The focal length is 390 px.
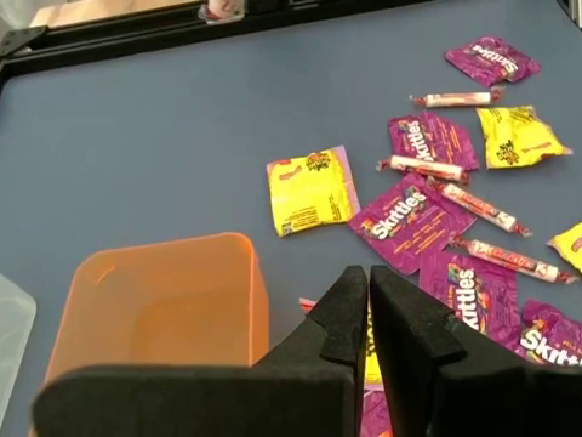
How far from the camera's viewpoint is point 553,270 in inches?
10.58

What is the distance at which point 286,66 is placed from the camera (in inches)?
18.88

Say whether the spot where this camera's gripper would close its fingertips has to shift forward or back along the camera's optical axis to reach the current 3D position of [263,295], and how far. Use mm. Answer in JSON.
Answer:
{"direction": "forward", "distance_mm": 184}

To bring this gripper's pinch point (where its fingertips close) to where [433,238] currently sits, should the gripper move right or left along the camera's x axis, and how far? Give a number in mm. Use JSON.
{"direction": "right", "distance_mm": 95}

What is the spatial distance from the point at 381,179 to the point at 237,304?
168 mm

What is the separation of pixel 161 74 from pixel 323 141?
0.253 meters

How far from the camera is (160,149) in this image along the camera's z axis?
440 millimetres

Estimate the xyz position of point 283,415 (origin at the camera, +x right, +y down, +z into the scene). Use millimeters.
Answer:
(-1, 17, 35)

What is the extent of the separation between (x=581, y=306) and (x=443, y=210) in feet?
0.404

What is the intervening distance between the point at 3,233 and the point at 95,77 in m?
0.240

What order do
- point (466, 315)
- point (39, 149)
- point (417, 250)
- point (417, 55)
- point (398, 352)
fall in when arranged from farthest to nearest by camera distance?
point (39, 149), point (417, 55), point (417, 250), point (466, 315), point (398, 352)

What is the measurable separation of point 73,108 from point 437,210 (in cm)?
45.4

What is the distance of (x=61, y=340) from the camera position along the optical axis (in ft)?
0.844

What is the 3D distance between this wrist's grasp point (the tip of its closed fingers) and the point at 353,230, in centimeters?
22.8

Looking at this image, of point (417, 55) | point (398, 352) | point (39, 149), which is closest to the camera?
point (398, 352)

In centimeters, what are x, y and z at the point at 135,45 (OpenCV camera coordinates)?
(-20.8, -23.3, 55.3)

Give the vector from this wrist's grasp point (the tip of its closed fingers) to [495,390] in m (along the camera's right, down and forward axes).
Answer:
(0.001, -0.001, -0.066)

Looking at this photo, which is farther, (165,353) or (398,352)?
(165,353)

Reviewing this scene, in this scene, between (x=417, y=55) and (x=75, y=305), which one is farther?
(x=417, y=55)

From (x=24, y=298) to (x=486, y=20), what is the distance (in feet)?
1.857

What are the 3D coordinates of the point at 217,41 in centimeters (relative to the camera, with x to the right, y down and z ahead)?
(-9.6, -23.6, 53.8)

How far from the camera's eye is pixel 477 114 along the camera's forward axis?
1.234ft

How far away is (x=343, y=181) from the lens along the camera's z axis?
1.154ft

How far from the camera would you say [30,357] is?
333 mm

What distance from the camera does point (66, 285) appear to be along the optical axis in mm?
365

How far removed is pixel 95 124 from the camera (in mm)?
488

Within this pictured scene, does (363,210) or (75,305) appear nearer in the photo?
(75,305)
